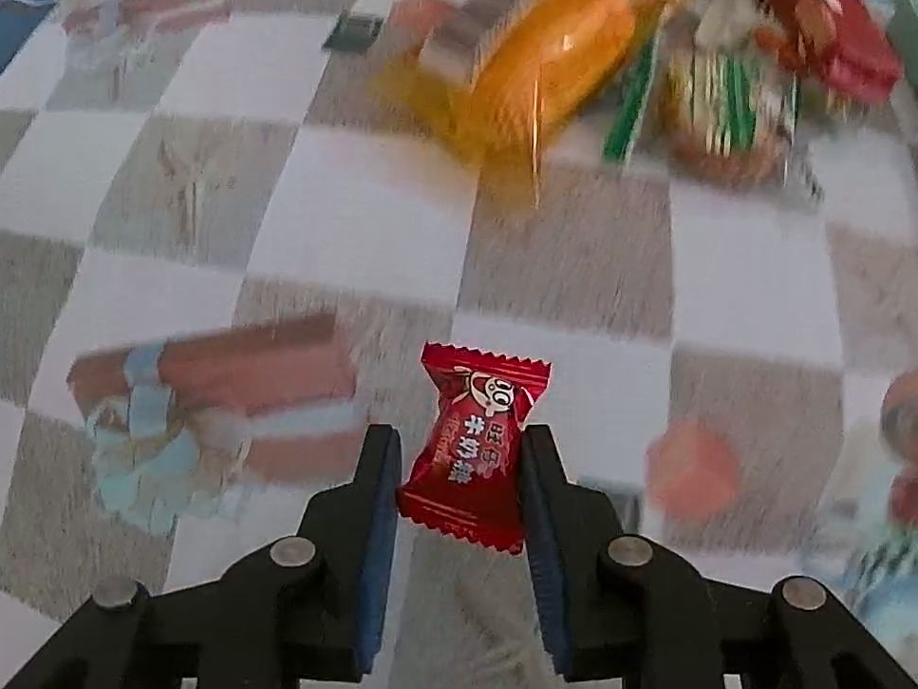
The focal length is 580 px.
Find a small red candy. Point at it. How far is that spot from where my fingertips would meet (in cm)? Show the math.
Where the fingertips would meet: pixel (451, 445), depth: about 13.1 cm
Small red candy: pixel (462, 487), depth: about 11.1 cm
Forward = object depth - fingertip depth = 11.1 - 13.1 = -2.0 cm
Right of the fingertips: about 0.2 cm
Down from the fingertips: about 0.3 cm
Total distance = sqrt(forward^2 + right^2 + down^2) = sqrt((-2.0)^2 + 0.2^2 + 0.3^2) = 2.0 cm
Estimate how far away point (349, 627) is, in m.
0.068
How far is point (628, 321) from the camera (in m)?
0.172
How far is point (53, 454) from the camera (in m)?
0.149
